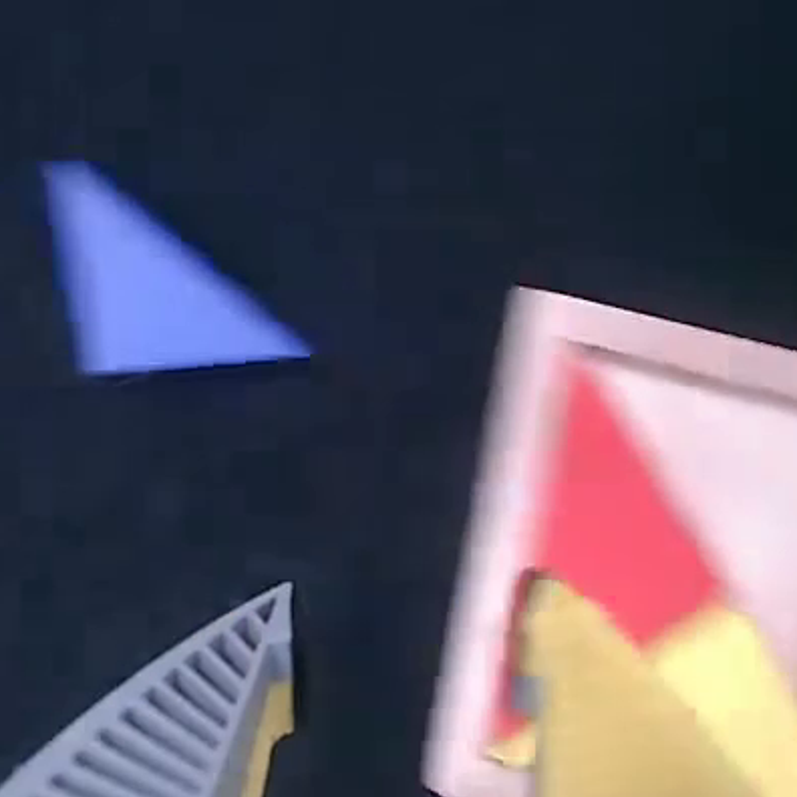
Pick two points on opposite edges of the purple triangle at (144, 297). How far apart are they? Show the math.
Physical size ≈ 3.8 cm
Edges: (83, 373), (188, 244)
Size in pixels = √((188 − 83)² + (373 − 244)²) = 166 px
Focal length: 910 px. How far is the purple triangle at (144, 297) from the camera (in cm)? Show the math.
Depth = focal length × physical size ÷ size in pixels = 910 × 3.8 ÷ 166 = 20.8 cm
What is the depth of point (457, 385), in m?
0.22
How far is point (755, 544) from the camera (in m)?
0.22
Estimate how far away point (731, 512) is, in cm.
22.1
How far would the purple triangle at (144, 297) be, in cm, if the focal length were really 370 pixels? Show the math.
Depth = focal length × physical size ÷ size in pixels = 370 × 3.8 ÷ 166 = 8.5 cm
